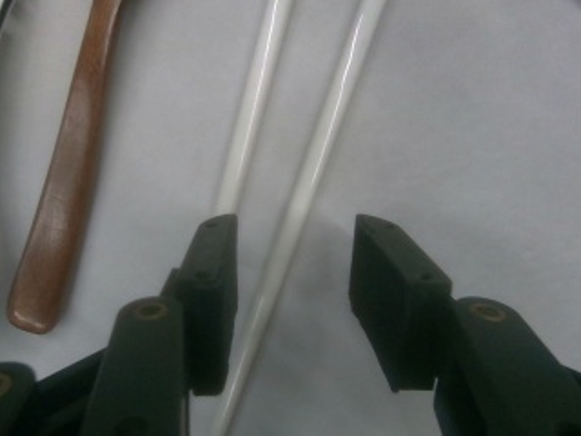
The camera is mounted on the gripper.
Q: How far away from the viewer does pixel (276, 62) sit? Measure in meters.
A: approx. 0.121 m
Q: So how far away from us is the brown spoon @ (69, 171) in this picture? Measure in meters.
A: approx. 0.111 m
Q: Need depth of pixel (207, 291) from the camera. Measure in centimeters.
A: approx. 6.8 cm
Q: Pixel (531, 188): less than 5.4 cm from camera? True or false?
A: false
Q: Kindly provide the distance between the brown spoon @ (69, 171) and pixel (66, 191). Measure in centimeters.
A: approx. 0.6 cm
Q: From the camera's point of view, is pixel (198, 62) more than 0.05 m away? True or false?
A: true
